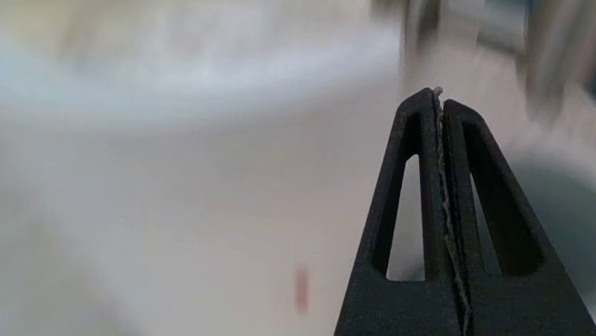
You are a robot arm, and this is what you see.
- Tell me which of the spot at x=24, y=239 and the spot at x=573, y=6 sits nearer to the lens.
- The spot at x=573, y=6
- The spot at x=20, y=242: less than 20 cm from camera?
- Nope
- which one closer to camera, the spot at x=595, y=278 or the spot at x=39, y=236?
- The spot at x=595, y=278
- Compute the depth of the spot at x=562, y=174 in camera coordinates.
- 43.3 cm
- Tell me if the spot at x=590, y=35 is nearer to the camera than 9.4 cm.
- Nope
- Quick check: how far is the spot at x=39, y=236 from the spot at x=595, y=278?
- 40.0 cm
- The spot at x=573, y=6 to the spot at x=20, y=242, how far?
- 41.1 cm
